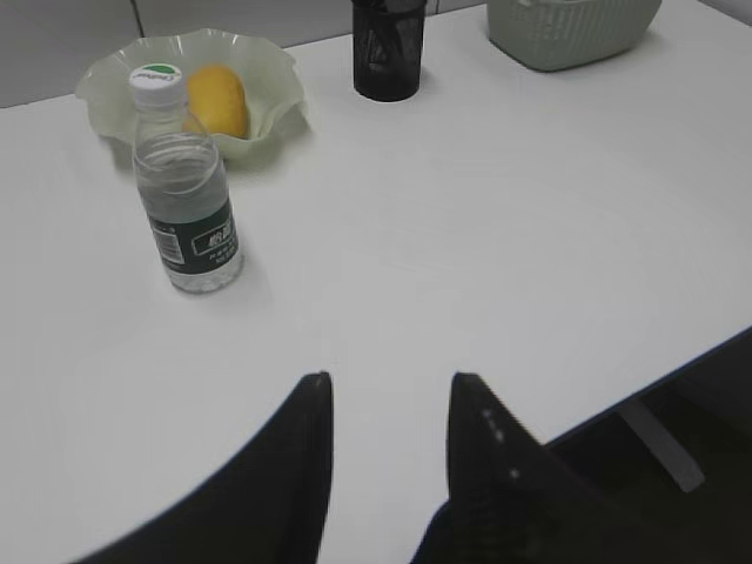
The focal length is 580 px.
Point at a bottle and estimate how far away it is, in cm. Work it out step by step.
Location: (179, 167)
Endpoints: (137, 186), (224, 169)
Apparent size = √((224 − 137)² + (186 − 169)²) = 89 px
Actual size ≈ 5.6 cm
Depth = focal length × actual size ÷ apparent size = 580 × 5.6 ÷ 89 = 36.5 cm
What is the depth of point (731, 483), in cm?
108.0
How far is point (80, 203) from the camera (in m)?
0.517
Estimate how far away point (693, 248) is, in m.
0.501
